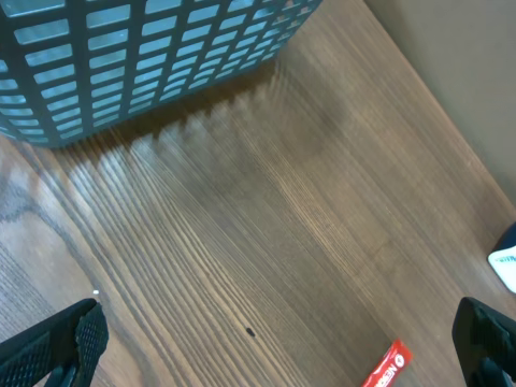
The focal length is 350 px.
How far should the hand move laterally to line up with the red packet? right by 0.156 metres
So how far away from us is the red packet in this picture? approx. 0.456 metres
